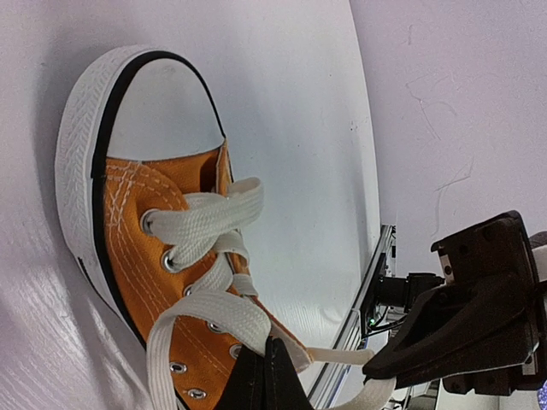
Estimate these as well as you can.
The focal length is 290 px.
farther from camera: pixel (x=236, y=261) than pixel (x=165, y=90)? (yes/no)
Yes.
Estimate how far from the lens pixel (x=161, y=395) is.
About 9.8 centimetres.
depth of pixel (x=138, y=240)
About 9.2 centimetres.
From the camera, how far is pixel (x=478, y=306)?
About 9.5 centimetres.
Along the viewing direction, how far away is pixel (x=375, y=248)?
About 62.1 centimetres.
Tell me how far into the scene pixel (x=479, y=42) sits, measured from the camera.
About 41.0 centimetres.
